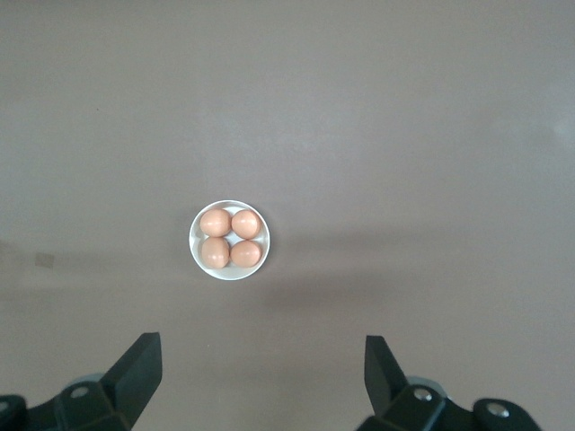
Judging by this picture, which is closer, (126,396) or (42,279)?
(126,396)

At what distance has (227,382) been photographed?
1.889 feet

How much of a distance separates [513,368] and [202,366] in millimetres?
510

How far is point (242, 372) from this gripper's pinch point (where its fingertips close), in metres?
0.460

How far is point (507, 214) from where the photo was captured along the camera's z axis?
539 millimetres

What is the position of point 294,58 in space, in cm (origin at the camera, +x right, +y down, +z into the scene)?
(0.7, -23.9, 52.4)

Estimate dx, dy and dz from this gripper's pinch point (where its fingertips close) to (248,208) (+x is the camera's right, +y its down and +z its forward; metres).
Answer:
(-0.051, -0.072, 0.353)

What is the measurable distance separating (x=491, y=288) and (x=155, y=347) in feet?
1.832

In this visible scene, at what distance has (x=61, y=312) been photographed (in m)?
0.571

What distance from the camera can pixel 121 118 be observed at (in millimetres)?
538

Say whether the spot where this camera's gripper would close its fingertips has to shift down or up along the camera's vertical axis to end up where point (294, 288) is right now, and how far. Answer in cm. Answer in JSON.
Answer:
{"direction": "down", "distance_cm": 5.5}

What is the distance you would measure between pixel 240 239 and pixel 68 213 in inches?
11.19

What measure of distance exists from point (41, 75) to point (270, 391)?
62.3 cm

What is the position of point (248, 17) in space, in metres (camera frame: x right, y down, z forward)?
(-0.062, -0.300, 0.519)

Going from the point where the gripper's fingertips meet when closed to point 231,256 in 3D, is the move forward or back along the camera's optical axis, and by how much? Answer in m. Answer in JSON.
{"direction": "forward", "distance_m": 0.356}

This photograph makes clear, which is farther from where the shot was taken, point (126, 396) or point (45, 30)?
point (45, 30)

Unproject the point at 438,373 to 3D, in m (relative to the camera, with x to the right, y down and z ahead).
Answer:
(0.244, 0.256, 0.566)

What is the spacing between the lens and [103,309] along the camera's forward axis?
1.867ft

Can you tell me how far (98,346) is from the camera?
0.575 meters

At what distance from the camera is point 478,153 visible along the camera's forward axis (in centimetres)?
53.1

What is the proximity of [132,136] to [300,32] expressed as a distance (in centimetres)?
30.3

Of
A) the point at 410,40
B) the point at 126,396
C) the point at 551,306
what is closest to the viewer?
the point at 126,396

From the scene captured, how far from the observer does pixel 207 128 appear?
0.537 metres

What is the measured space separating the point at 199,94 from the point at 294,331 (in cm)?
40.3

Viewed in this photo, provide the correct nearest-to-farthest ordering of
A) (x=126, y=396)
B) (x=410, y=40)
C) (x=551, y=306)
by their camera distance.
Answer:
(x=126, y=396)
(x=410, y=40)
(x=551, y=306)

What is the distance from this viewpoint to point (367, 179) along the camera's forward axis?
53.9 cm
